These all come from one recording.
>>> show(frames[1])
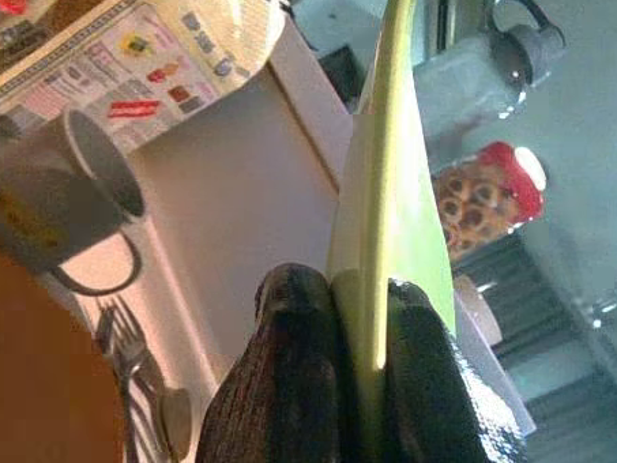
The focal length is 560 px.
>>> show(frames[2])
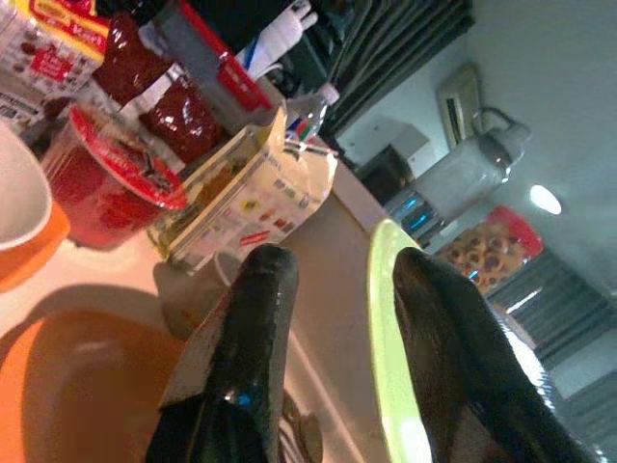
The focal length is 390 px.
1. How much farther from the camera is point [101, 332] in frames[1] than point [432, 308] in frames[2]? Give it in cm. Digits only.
29.8
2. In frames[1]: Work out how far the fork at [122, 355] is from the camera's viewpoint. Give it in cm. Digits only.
38.3
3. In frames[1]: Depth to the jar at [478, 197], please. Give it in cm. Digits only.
59.6
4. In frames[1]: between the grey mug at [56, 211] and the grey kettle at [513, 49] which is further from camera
grey kettle
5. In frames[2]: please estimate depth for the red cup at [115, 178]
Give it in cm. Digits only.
33.3
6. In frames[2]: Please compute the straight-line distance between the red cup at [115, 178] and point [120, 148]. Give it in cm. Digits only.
5.3
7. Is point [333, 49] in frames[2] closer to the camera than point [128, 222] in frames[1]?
no
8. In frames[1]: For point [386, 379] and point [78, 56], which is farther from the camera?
point [78, 56]
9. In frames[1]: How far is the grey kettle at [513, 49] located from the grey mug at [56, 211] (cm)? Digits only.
50.4
